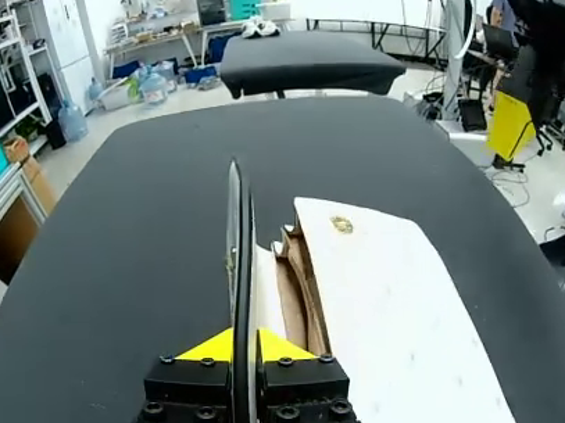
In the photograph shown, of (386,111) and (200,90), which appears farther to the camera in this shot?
(200,90)

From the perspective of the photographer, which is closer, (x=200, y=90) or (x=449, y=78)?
(x=449, y=78)

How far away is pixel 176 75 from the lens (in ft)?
12.121

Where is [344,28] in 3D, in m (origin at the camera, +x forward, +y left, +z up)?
(3.888, -1.054, 2.854)

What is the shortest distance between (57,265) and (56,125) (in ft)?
11.541

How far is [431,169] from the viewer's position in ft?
1.352

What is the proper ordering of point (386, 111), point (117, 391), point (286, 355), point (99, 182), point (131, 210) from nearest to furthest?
point (286, 355), point (117, 391), point (131, 210), point (99, 182), point (386, 111)

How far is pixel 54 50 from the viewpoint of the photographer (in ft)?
7.797

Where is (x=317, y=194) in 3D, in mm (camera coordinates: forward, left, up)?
(371, -44, 21)

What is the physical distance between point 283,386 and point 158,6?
4844 mm

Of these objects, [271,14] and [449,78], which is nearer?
[449,78]

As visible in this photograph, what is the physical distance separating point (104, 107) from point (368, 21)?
4.106 m

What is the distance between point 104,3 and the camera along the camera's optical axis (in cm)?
302.9

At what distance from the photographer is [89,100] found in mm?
3281

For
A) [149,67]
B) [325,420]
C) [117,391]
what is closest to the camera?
[325,420]

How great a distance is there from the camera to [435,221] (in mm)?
326

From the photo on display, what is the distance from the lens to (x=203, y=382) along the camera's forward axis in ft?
0.238

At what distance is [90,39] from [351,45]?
3.882 m

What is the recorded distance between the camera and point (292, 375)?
0.080m

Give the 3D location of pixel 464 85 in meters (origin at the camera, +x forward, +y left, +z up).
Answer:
(1.825, -1.447, 0.990)

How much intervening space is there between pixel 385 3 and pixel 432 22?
91.3 centimetres

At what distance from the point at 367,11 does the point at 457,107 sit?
9.964ft

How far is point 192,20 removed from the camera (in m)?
3.528
